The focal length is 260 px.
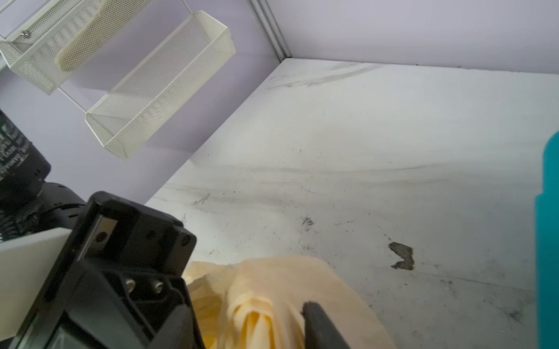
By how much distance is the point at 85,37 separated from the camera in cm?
39.1

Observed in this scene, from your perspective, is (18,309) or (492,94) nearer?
(18,309)

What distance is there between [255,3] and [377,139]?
1.580 feet

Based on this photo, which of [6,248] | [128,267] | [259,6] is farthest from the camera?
[259,6]

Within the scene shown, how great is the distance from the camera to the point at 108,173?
1.986 ft

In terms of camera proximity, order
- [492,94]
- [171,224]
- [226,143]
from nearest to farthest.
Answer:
[171,224] < [492,94] < [226,143]

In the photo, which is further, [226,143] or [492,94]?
[226,143]

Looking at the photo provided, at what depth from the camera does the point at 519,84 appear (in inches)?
14.39

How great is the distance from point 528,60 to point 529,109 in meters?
0.08

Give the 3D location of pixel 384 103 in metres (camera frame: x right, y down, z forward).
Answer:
(0.167, -0.109, 0.453)

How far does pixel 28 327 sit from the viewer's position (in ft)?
0.37

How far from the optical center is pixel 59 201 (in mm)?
171

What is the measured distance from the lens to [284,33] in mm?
702

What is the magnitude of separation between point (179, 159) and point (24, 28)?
40.0cm

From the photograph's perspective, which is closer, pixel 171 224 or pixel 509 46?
pixel 171 224

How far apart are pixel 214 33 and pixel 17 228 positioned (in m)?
0.52

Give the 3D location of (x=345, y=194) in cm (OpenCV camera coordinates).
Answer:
(8.8, 2.5, 38.3)

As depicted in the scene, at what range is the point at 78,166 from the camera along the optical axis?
22.14 inches

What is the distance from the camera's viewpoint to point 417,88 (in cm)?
43.9

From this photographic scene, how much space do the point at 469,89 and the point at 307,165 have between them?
9.34 inches

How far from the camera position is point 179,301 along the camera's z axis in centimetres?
14.7

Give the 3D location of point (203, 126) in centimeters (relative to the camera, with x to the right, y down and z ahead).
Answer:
(-21.4, -12.5, 70.8)

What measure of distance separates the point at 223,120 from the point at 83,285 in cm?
65.9
